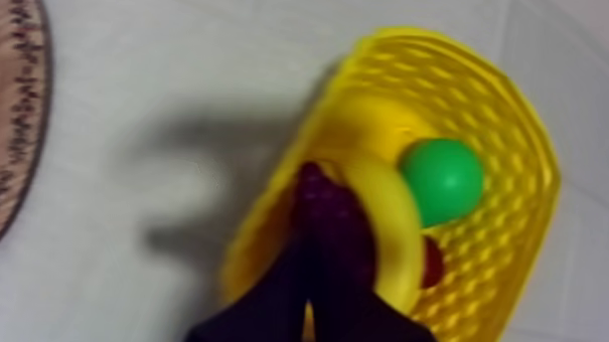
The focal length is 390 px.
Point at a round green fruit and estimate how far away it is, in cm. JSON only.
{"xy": [442, 178], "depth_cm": 25.7}
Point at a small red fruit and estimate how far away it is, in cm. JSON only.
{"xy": [434, 263], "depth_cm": 26.9}
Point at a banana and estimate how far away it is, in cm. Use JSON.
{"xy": [391, 220], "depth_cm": 23.9}
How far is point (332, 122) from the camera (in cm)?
29.1
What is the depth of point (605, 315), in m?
0.375
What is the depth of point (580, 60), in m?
0.392
